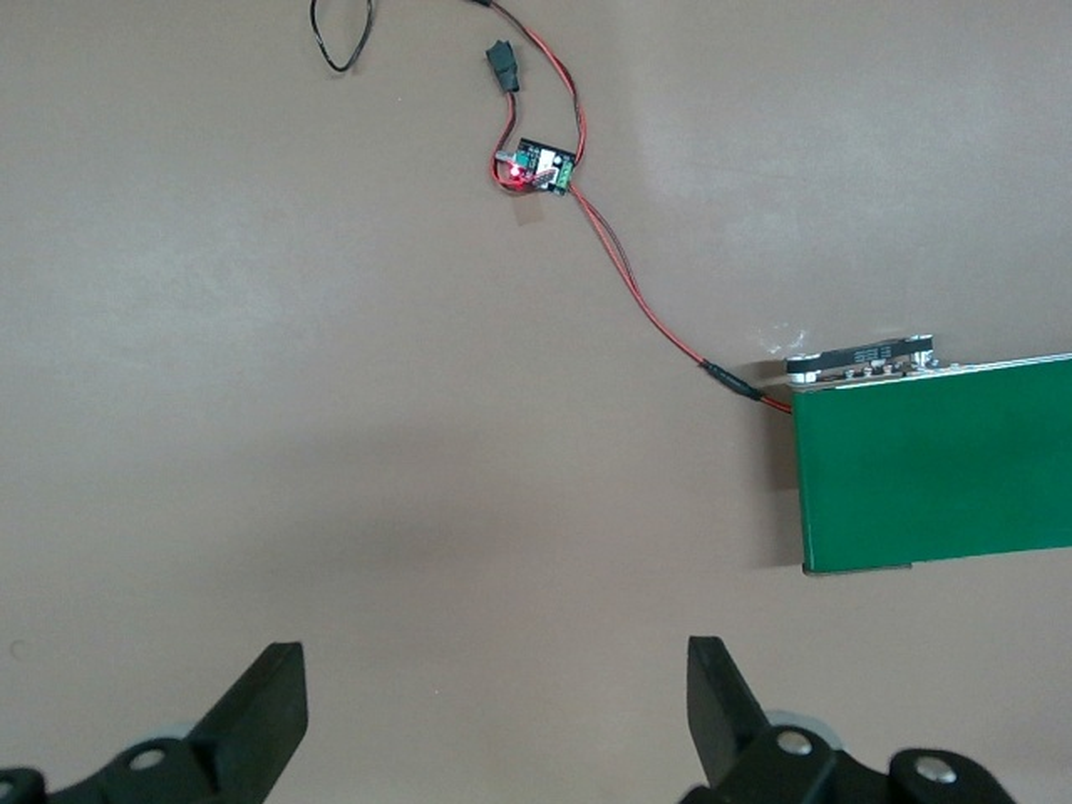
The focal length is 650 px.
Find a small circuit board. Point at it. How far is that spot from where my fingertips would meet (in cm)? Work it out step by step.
Where the fingertips would meet: at (500, 654), depth ≈ 16.4 cm
Small circuit board: at (541, 166), depth ≈ 53.9 cm
Ahead = object depth - fingertip depth = 53.9 - 16.4 = 37.5 cm
Right of the fingertips ≈ 1.1 cm
Down from the fingertips ≈ -26.4 cm
Distance = √(ahead² + right² + down²) = √(37.5² + 1.1² + (-26.4)²) = 45.9 cm
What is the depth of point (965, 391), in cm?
48.8
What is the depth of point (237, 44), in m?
0.55
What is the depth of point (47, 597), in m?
0.65
